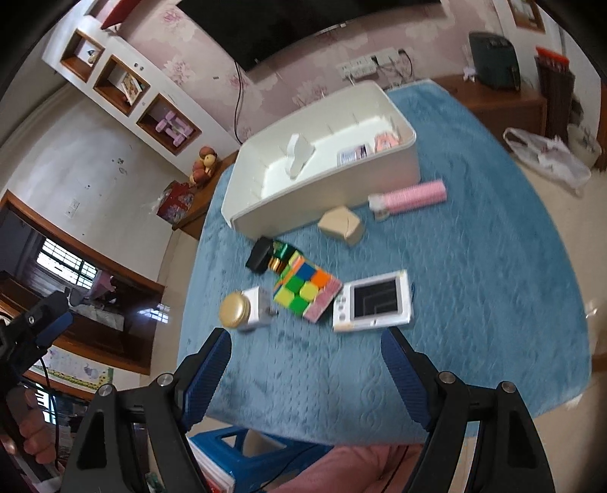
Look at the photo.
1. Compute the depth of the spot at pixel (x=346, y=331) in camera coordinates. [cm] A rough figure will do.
25 cm.
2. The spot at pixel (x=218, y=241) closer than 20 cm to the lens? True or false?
False.
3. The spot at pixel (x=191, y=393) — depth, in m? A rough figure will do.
0.07 m.
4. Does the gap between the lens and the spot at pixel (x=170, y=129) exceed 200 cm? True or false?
False.
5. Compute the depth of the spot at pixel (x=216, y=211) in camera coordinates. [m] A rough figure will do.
0.56 m.
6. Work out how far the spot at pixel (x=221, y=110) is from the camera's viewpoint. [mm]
1079 mm.
